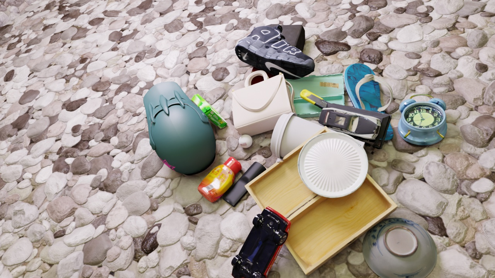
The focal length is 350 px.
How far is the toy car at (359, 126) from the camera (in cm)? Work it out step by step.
Edge pixels: (320, 113), (386, 132)
Physical size across the line of sight ≈ 18.1 cm
Size in pixels = √((386 - 320)² + (132 - 113)²) = 69 px
Depth = focal length × physical size / size in pixels = 350 × 18.1 / 69 = 91.8 cm
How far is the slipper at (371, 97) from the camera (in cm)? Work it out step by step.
Edge pixels: (362, 63), (385, 140)
Physical size across the line of sight ≈ 22.7 cm
Size in pixels = √((385 - 362)² + (140 - 63)²) = 80 px
Depth = focal length × physical size / size in pixels = 350 × 22.7 / 80 = 99.3 cm
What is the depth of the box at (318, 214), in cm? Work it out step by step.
Edge pixels: (285, 246), (374, 180)
Physical size across the line of sight ≈ 25.8 cm
Size in pixels = √((374 - 285)² + (246 - 180)²) = 111 px
Depth = focal length × physical size / size in pixels = 350 × 25.8 / 111 = 81.4 cm
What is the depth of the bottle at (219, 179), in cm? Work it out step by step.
Edge pixels: (237, 160), (204, 197)
Physical size across the line of sight ≈ 13.8 cm
Size in pixels = √((237 - 204)² + (197 - 160)²) = 50 px
Depth = focal length × physical size / size in pixels = 350 × 13.8 / 50 = 96.6 cm
